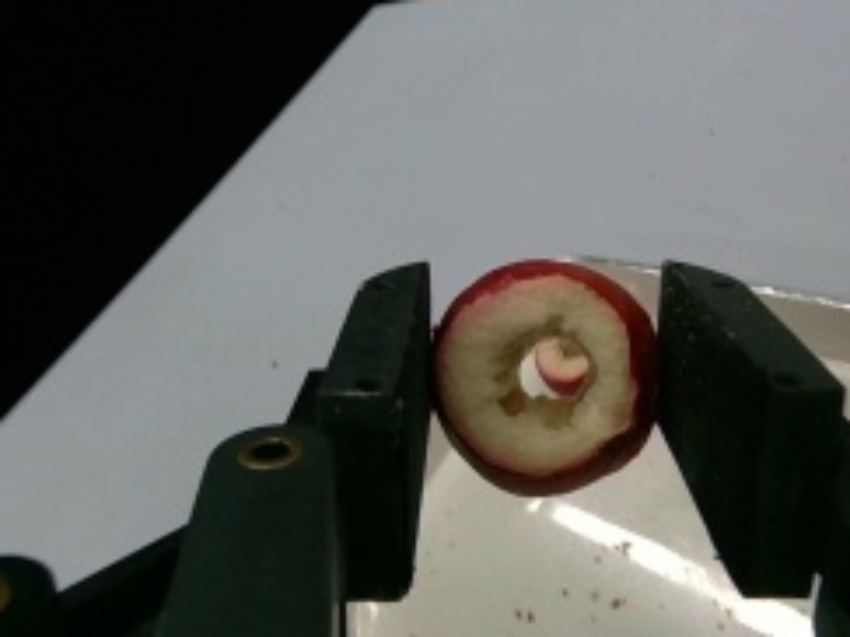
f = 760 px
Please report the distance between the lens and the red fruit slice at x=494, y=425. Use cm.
8.2 centimeters
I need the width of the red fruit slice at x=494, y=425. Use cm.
2.3 centimeters
